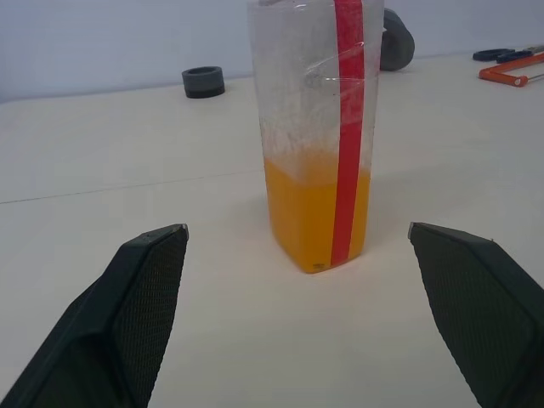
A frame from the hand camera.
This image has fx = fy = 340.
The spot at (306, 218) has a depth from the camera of 174 mm.
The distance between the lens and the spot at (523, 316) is 60 mm.
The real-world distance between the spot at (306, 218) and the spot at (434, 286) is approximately 89 mm.
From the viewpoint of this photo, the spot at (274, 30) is 143 mm away.
